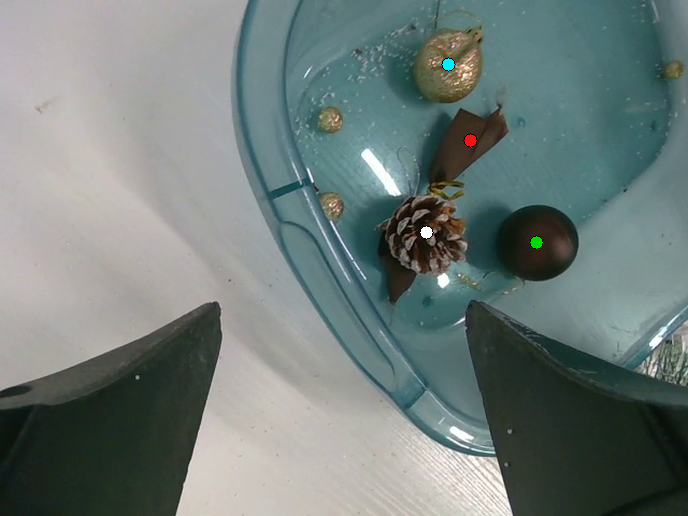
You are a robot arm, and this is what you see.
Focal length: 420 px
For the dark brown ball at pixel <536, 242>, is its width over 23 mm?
Yes.
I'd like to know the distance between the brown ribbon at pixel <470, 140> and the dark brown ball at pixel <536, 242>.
72 mm.
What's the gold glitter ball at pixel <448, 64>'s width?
37 mm.
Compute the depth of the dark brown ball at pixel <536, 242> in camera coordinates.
245 mm.
